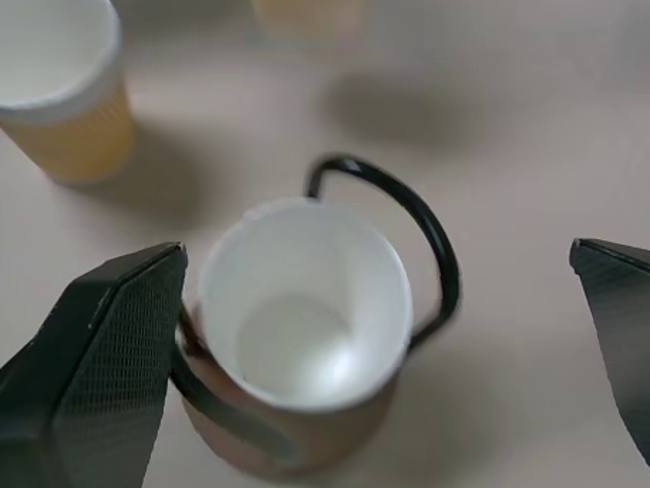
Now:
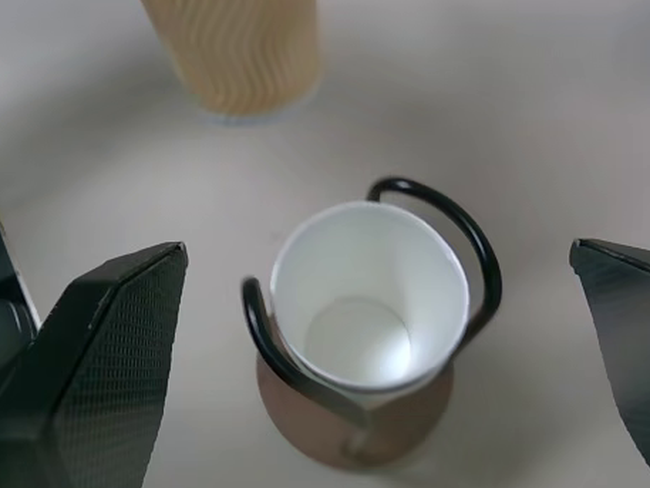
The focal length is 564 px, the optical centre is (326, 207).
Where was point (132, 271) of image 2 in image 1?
on the gripper
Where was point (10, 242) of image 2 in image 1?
out of view
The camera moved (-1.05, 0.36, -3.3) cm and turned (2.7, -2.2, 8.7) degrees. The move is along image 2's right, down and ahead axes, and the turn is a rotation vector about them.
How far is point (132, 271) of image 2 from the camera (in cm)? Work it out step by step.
Same point in image 1: it moves with the camera, so can't triangulate
Depth by eye ≈ 8.1 cm
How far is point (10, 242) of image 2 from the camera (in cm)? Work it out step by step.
Same point in image 1: out of view, so can't triangulate
Depth by eye ≈ 33.4 cm
